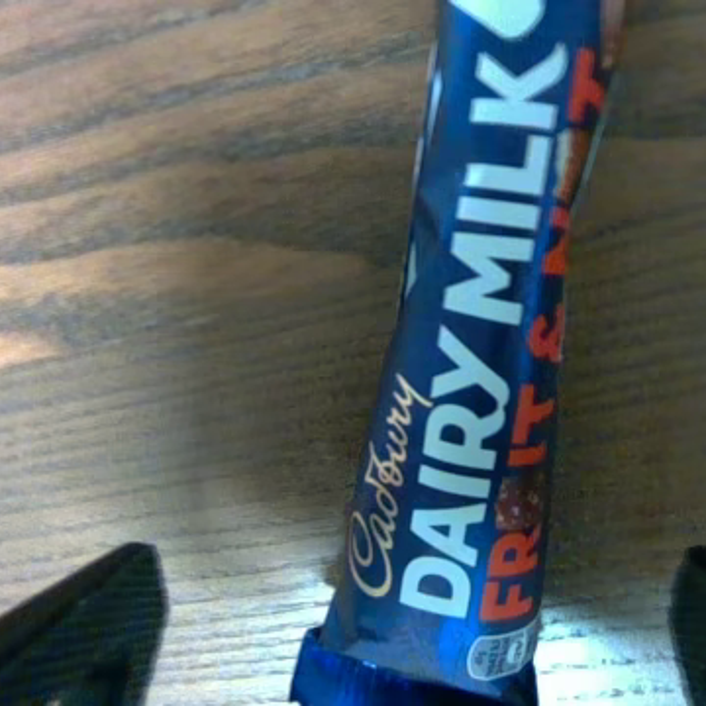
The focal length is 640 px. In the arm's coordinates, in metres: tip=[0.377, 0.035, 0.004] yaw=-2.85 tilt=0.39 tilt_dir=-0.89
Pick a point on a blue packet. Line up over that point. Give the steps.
Blue packet: pixel (422, 640)
Going straight down, the gripper lands at: (406, 579)
Gap right in the image ≈ 0.003 m
Gap up in the image ≈ -0.006 m
Image right, in the arm's axes = (cos(yaw), sin(yaw)) = (cos(-2.85), sin(-2.85)) = (-0.958, -0.287)
Image up, in the arm's axes = (-sin(yaw), cos(yaw)) = (0.287, -0.958)
Move = gap right * image right + gap up * image up = 0.003 * (-0.958, -0.287) + (-0.006) * (0.287, -0.958) = (-0.005, 0.005) m
New position = tip + move = (0.377, 0.035) + (-0.005, 0.005) = (0.372, 0.040) m
Length of the move = sqrt((-0.005)^2 + 0.005^2) = 0.007 m
Lined up before moving (within 0.02 m)? 0.007 < 0.02, so yes
